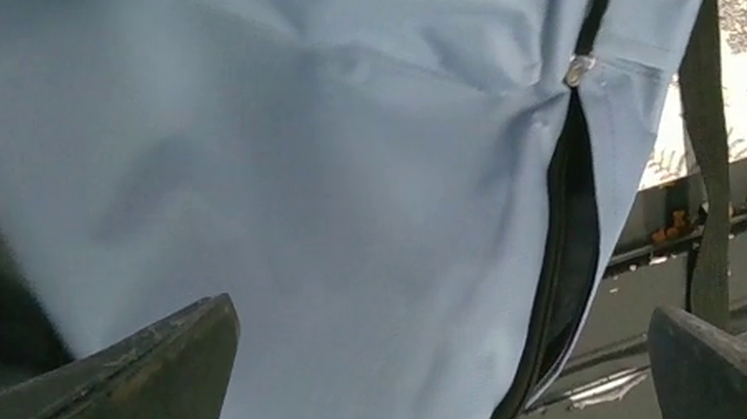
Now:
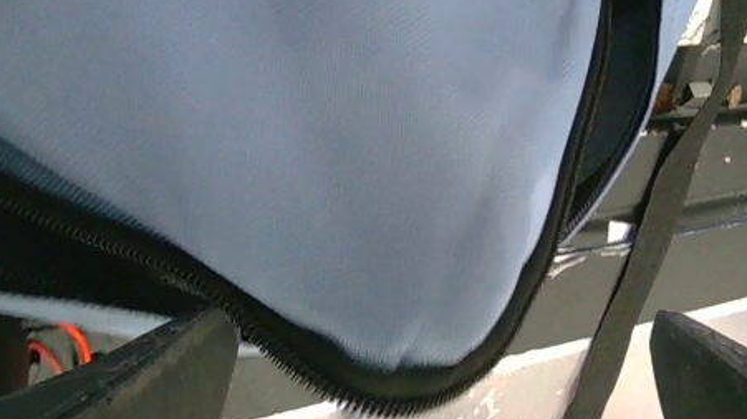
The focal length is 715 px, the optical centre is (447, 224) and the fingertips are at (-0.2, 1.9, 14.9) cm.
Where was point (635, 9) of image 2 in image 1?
[583, 182]
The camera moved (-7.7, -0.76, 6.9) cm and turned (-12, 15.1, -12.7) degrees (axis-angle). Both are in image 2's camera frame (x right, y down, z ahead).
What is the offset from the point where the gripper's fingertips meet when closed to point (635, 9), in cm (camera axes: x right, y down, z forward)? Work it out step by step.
Match in image 1: (583, 182)
Lens distortion: small
With the camera's turn undone = (583, 182) rotated by (12, -15.1, 12.7) degrees = (418, 41)
Shift in x = 418 - 635 = -217 px
Pixels from centre = 418 - 447 = -29 px
Depth = (focal length * move right - pixels from centre * move ahead) / shift = (715 * (-7.7) - (-29) * 6.9) / (-217) = (-5505.5 - (-200.1)) / (-217) = -5305.4 / (-217) = 24.4 cm
Right of the camera = (x - centre x) * depth / focal length = (635 - 447) * 24.4 / 715 = 6.4 cm
Down from the camera = (y - centre y) * depth / focal length = (9 - 224) * 24.4 / 715 = -7.3 cm
From the fingertips = (right, down, depth) - fingertips = (6.4, -7.3, 24.4) - (-0.2, 1.9, 14.9) = (6.6, -9.2, 9.5) cm
Between the fingers? no
